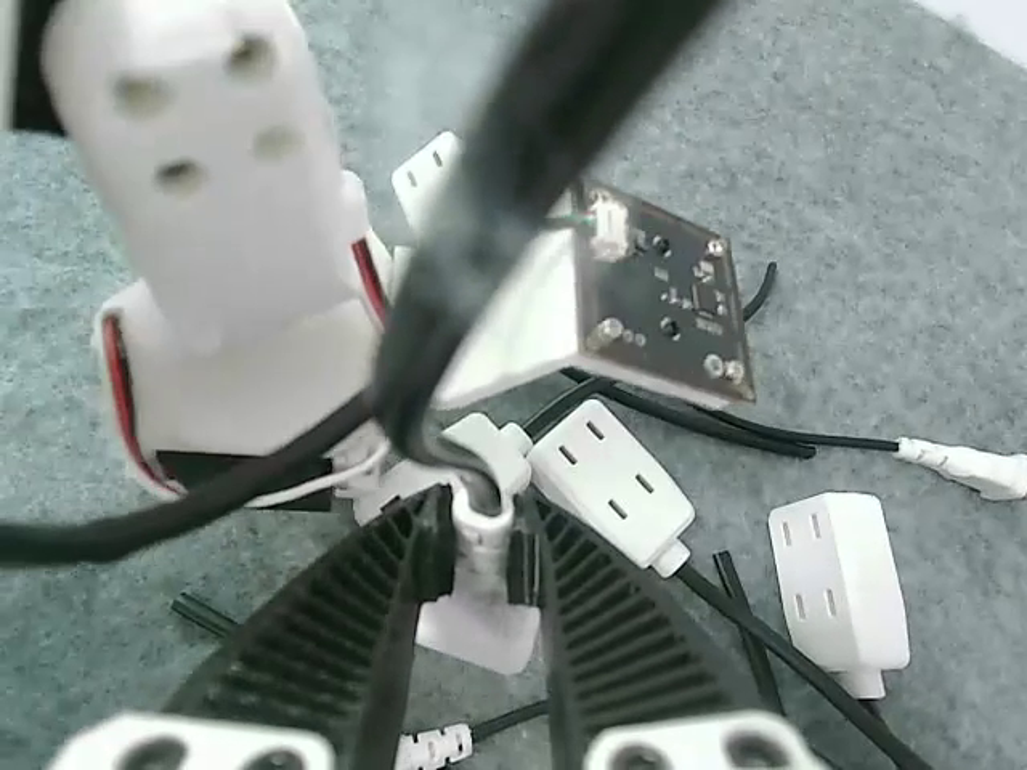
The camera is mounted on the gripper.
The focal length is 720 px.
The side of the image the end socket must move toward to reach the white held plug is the left.
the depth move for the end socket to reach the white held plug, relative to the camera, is closer
